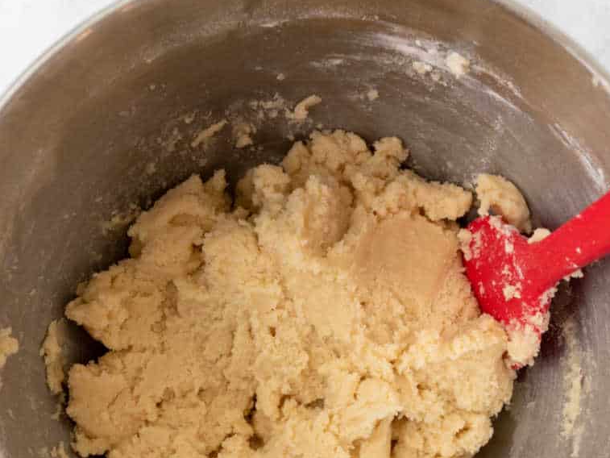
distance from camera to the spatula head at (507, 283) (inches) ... 19.6
